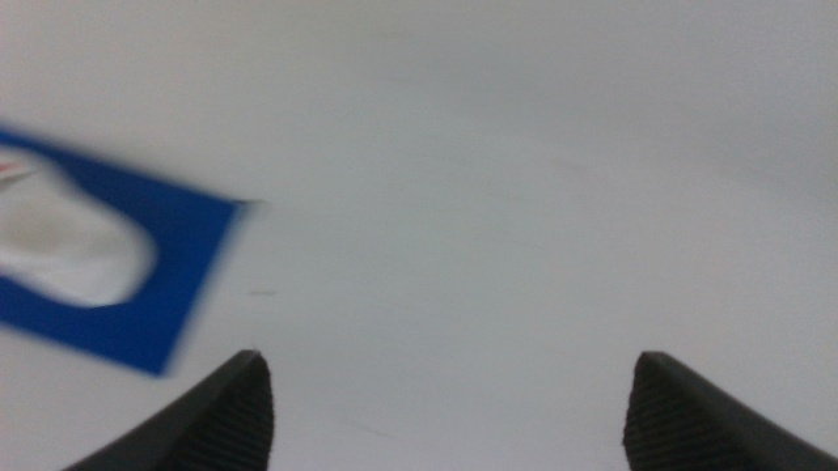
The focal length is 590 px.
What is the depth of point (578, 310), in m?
0.340
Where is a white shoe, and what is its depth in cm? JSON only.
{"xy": [76, 250], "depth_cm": 32.6}
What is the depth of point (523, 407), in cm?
32.4
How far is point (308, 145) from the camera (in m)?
0.368
